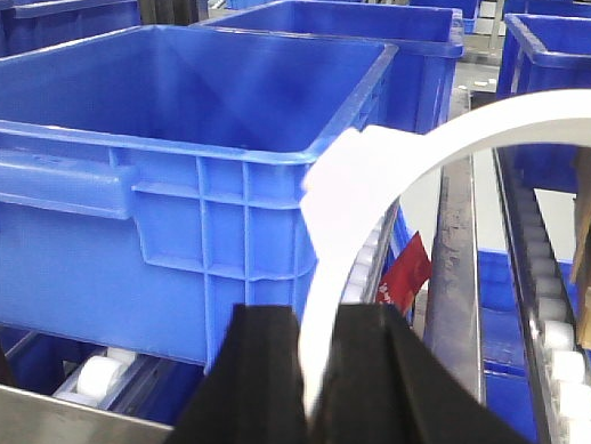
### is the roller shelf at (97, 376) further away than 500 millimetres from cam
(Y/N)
N

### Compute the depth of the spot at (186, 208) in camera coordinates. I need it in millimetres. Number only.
328

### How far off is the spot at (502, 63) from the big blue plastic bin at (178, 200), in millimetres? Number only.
869

